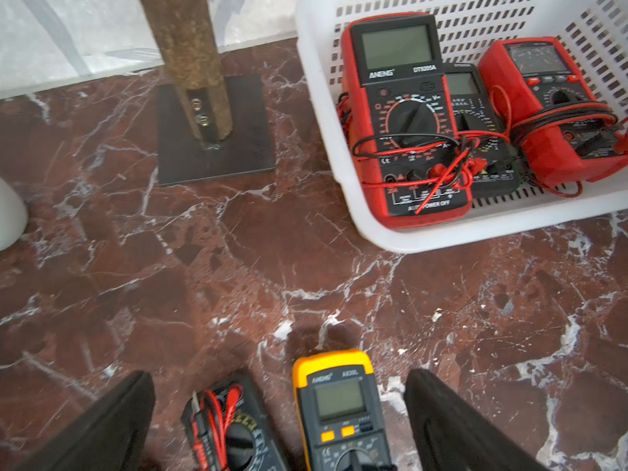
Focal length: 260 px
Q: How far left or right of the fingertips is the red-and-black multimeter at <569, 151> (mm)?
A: 280 mm right.
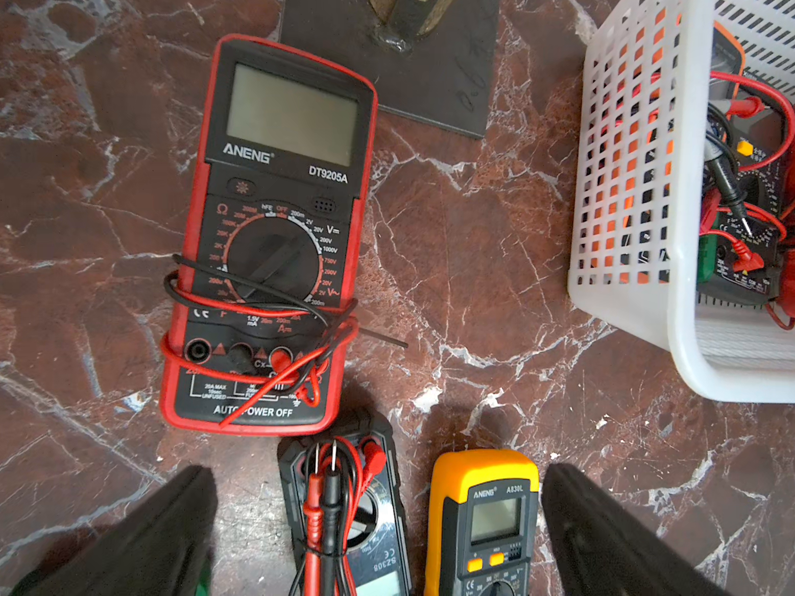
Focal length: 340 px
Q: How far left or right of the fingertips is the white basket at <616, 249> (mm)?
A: 144 mm right.
